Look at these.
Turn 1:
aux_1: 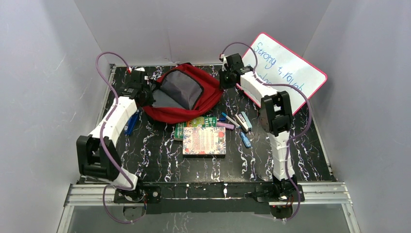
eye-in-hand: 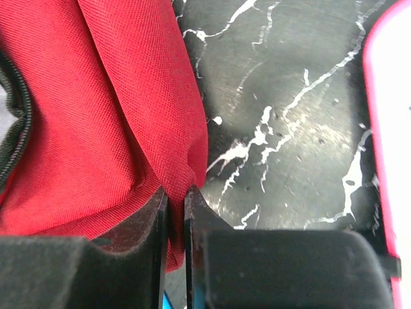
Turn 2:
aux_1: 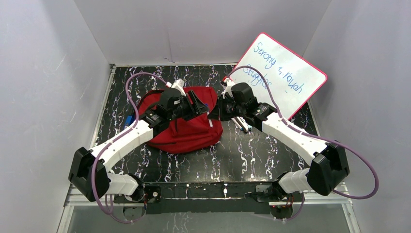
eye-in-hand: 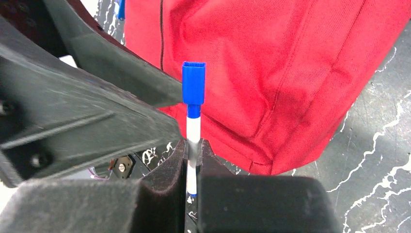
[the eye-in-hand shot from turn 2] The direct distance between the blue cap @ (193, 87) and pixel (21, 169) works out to 0.09 m.
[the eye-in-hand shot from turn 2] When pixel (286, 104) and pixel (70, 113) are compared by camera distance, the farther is pixel (286, 104).
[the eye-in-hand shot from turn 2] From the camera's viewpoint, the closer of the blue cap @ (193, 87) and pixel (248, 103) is the blue cap @ (193, 87).
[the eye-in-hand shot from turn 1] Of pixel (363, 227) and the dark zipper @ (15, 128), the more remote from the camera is pixel (363, 227).
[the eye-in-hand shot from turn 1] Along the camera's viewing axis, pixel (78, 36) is 0.15 m out.
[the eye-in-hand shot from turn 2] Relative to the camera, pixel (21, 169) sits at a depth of 0.10 m.
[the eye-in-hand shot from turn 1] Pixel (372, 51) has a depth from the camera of 0.15 m.
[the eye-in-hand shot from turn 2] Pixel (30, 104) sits 0.10 m from the camera.
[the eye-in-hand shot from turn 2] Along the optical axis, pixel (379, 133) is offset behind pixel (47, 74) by 0.15 m.
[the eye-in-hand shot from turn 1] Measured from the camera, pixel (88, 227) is 0.17 m away.
